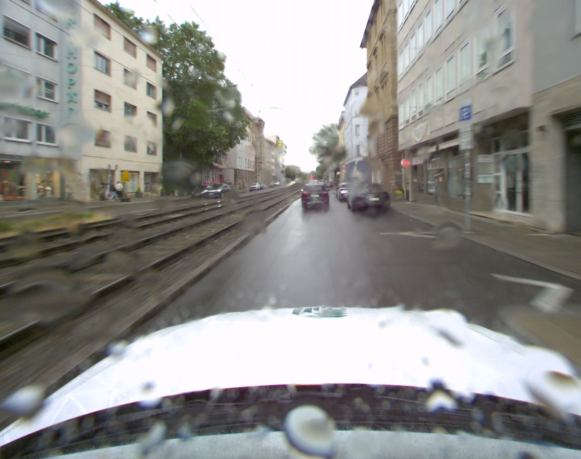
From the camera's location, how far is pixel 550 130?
307 inches

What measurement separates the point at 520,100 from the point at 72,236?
13.7 meters

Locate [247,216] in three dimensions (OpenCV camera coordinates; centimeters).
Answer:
(-196, -67, 1574)

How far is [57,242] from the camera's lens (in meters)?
9.63

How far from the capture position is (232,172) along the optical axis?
229 ft

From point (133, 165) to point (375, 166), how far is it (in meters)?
24.7

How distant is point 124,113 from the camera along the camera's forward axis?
107ft

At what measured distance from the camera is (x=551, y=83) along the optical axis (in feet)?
25.2

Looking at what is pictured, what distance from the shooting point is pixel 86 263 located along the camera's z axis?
671 cm

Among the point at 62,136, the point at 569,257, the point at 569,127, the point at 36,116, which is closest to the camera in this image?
the point at 569,257

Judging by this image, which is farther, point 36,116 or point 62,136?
point 62,136

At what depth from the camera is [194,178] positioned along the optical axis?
55.2 meters

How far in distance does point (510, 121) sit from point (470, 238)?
196 inches

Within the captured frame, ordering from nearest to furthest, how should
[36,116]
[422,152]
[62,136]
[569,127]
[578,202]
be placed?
[569,127], [578,202], [422,152], [36,116], [62,136]

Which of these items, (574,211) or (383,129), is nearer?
(574,211)

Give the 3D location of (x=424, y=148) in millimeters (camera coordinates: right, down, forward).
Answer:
(7584, -4483, 17713)

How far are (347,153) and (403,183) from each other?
40.4m

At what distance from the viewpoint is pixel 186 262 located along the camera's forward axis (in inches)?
264

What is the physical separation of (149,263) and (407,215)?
1055 centimetres

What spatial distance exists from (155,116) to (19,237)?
32.6 m

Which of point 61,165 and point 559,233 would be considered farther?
point 61,165

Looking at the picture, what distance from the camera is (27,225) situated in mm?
10667

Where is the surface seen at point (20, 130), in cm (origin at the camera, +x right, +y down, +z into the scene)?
(-2115, -782, 2707)
